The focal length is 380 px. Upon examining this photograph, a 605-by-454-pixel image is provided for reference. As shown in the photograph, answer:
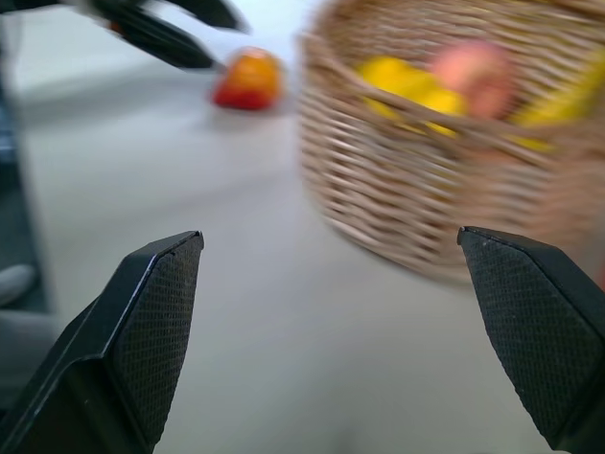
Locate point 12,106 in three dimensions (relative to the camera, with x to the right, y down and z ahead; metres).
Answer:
(-0.274, -0.114, 0.349)

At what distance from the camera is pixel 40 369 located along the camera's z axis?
2.16 inches

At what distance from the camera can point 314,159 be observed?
0.728 ft

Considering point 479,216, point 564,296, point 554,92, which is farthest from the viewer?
point 554,92

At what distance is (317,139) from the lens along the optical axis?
208 mm

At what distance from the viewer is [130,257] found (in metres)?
0.074

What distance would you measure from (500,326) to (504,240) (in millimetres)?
19

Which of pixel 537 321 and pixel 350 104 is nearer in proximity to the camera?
pixel 537 321

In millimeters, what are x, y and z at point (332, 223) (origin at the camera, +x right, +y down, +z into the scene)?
(18, -2, 234)

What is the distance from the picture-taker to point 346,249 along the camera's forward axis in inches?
9.02

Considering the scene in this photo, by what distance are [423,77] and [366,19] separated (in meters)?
0.065

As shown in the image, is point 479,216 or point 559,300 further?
point 479,216

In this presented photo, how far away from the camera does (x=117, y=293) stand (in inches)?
2.58

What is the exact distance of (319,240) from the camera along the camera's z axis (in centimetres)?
23.4

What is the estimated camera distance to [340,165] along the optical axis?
19.8 cm

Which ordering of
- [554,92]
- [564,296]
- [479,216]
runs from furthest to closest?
[554,92]
[479,216]
[564,296]

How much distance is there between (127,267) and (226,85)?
0.888 feet

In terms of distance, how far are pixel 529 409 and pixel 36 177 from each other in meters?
0.329

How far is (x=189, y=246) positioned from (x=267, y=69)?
0.838ft

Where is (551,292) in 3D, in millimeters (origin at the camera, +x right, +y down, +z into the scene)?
(44, 12, 67)

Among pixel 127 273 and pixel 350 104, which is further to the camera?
pixel 350 104

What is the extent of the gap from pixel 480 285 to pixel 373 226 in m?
0.112

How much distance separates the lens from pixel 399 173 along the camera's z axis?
17.4 cm
